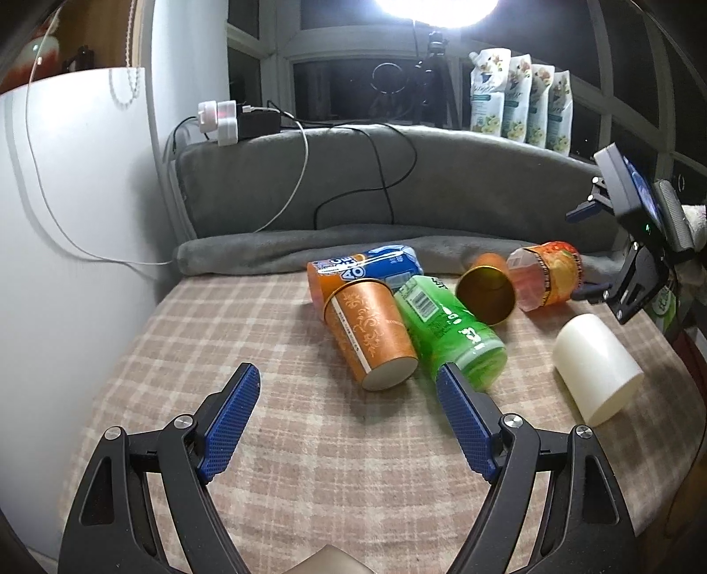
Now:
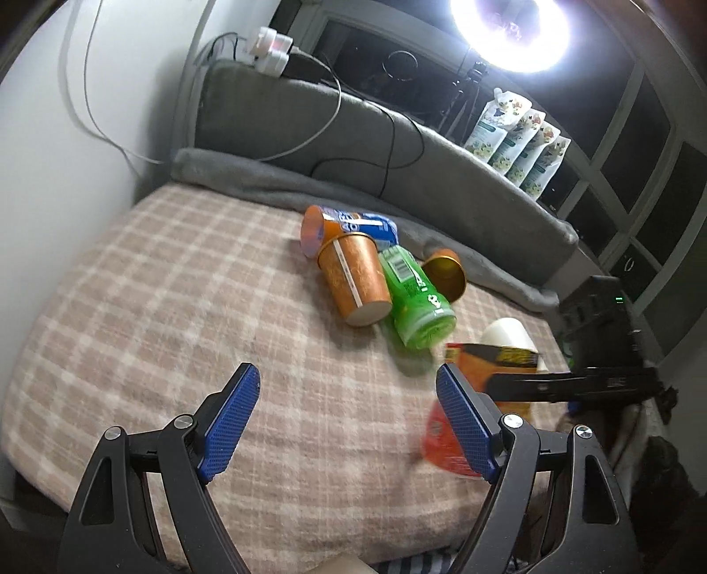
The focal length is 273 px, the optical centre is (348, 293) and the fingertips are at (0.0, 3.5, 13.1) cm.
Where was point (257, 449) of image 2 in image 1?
[264, 545]
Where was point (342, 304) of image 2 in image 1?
[354, 371]
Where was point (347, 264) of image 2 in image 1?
[348, 323]
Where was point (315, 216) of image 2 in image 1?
[314, 273]
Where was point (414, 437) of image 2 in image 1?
[463, 515]
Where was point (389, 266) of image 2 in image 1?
[408, 304]
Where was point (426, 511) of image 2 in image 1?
out of view
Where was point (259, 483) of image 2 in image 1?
out of view
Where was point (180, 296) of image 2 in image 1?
[190, 396]
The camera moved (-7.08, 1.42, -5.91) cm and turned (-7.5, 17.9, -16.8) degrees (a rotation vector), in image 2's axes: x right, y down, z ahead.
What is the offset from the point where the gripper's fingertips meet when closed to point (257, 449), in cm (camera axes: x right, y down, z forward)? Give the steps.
Same point in image 1: (264, 545)
Lens distortion: too large to triangulate
Depth ≈ 16.5 cm
Right of the camera ≈ -6.5 cm
Down from the camera ≈ 11.2 cm
From the fingertips = (right, down, depth) − fingertips = (-6.5, 11.2, 16.5) − (0.0, 3.5, 13.1) = (-6.5, 7.7, 3.4) cm
Would the fingertips close on that exact spot? no
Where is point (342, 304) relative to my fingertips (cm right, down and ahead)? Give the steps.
Same point in image 1: (354, 371)
Lens distortion: small
Without the rotation = (354, 371) rotated by (7.5, -17.9, 16.8) degrees = (250, 323)
Shift in x = 250 − 342 = -92 px
Pixels from centre = 250 − 348 = -98 px
Depth = (focal length × move right − pixels from centre × move ahead) ÷ shift = (273 × (-7.08) − (-98) × (-5.91)) ÷ (-92) = (-1932.84 − 579.18) ÷ (-92) = -2512.02 ÷ (-92) = 27.3 cm
Right of the camera = (x − centre x) × depth ÷ focal length = (342 − 348) × 27.3 ÷ 273 = -0.6 cm
Down from the camera = (y − centre y) × depth ÷ focal length = (304 − 293) × 27.3 ÷ 273 = 1.1 cm
From the fingertips = (right, down, depth) − fingertips = (-0.6, 1.1, 27.3) − (0.0, 3.5, 13.1) = (-0.6, -2.4, 14.2) cm
Would the fingertips close on that exact spot? no
